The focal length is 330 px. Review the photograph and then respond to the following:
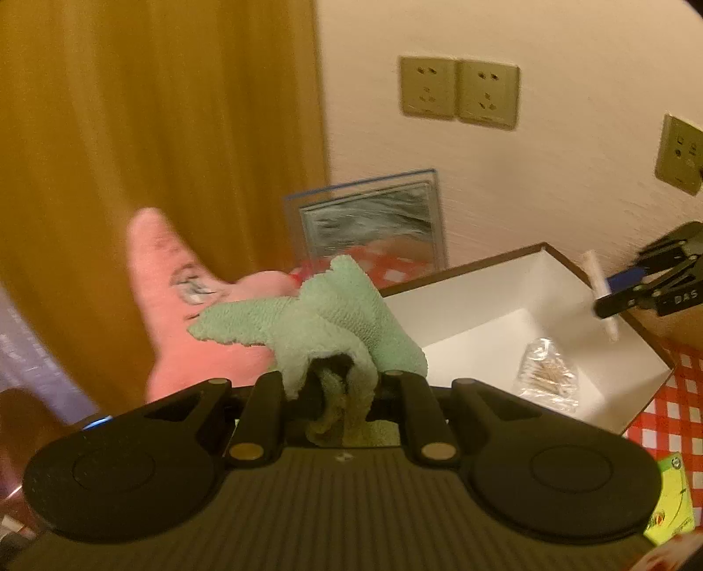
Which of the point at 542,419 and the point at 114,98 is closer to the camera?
the point at 542,419

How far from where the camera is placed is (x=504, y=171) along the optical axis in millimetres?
402

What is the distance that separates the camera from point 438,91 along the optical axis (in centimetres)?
38.3

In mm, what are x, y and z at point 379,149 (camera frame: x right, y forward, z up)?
(57, 491, 206)

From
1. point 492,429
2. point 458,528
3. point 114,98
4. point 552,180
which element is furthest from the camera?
point 552,180

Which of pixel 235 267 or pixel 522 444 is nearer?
pixel 522 444

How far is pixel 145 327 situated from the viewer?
31.9 centimetres

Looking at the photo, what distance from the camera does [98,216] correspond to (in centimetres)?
24.7

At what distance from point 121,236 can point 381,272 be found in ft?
1.19

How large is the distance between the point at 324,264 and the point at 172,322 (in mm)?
204

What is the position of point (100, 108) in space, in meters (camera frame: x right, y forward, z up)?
(-0.226, 0.211, 0.158)

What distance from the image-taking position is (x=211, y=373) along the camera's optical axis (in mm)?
258

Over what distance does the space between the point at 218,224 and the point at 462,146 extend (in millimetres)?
349

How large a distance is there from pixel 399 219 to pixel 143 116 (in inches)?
13.39

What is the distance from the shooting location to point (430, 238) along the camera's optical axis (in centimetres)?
46.1

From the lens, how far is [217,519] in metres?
0.04

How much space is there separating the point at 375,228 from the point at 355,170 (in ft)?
0.54

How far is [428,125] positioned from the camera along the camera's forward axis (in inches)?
16.81

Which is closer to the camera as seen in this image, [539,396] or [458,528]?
[458,528]

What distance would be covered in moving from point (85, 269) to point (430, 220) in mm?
435

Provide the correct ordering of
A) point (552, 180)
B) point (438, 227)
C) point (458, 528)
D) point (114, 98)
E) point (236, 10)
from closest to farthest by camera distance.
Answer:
point (458, 528)
point (114, 98)
point (236, 10)
point (552, 180)
point (438, 227)

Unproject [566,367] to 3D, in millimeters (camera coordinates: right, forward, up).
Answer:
(270, 321, -109)

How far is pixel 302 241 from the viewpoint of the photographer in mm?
400
